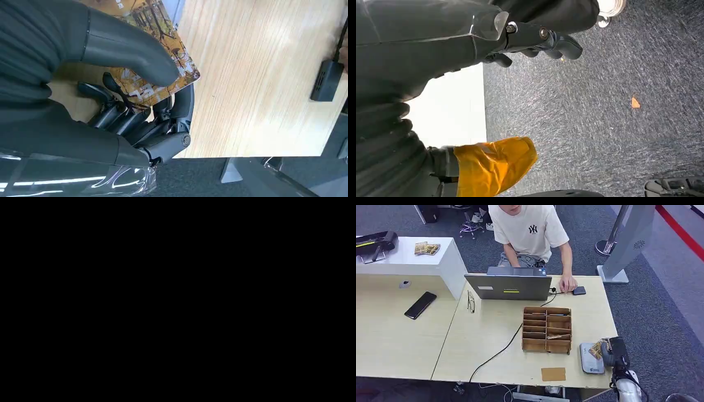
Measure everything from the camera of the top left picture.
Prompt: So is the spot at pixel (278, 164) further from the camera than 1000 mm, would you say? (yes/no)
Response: Yes.

